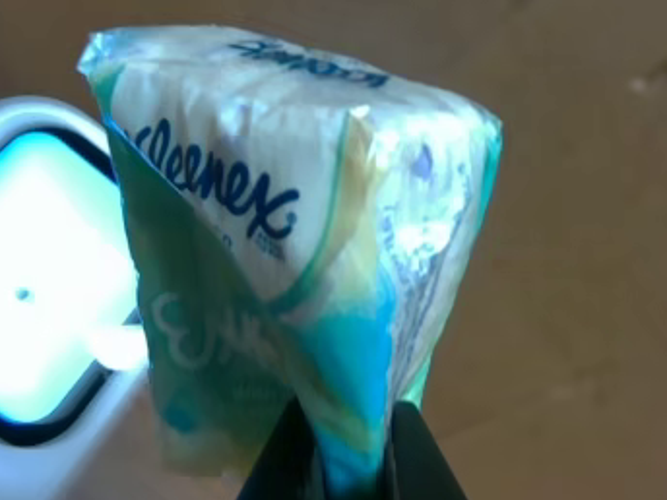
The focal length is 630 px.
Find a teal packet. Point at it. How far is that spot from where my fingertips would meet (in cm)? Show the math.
Where the fingertips would meet: at (368, 433), depth: about 9.5 cm
Teal packet: at (305, 165), depth: about 6.6 cm
Forward = object depth - fingertip depth = 6.6 - 9.5 = -2.9 cm
Right of the fingertips: about -0.7 cm
Down from the fingertips: about -3.9 cm
Distance = sqrt(forward^2 + right^2 + down^2) = sqrt((-2.9)^2 + (-0.7)^2 + (-3.9)^2) = 4.9 cm
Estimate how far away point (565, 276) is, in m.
0.243
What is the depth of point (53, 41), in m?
0.271
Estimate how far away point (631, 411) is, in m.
0.271
